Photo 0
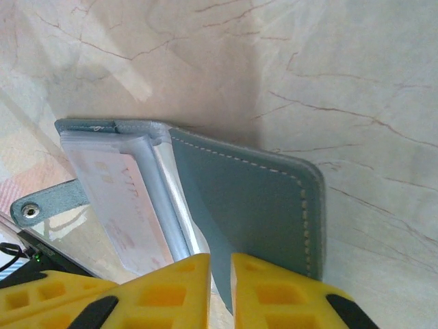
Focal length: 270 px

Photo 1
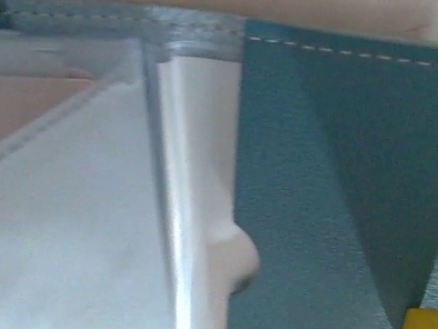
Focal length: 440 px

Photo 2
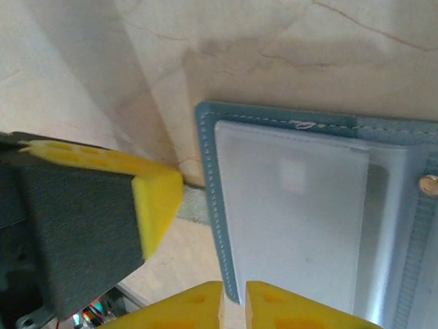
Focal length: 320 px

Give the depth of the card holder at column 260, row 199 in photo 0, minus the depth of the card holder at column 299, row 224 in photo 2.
-1.2 inches.
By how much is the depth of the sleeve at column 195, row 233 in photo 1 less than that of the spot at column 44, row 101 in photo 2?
4.5 inches.
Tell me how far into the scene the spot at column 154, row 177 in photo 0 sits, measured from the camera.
4.5 inches.
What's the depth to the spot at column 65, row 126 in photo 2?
8.3 inches.
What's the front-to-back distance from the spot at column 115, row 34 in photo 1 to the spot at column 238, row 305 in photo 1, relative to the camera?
1.0 inches.
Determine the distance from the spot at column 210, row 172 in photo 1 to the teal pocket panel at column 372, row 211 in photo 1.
1.3 inches.
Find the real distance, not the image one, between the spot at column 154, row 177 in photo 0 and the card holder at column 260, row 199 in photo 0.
2.2 inches.
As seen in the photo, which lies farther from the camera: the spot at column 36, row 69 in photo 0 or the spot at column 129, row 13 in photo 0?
The spot at column 36, row 69 in photo 0.
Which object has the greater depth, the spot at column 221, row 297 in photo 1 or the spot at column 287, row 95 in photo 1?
The spot at column 221, row 297 in photo 1.
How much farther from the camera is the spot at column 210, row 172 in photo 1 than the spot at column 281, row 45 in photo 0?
0.9 inches.
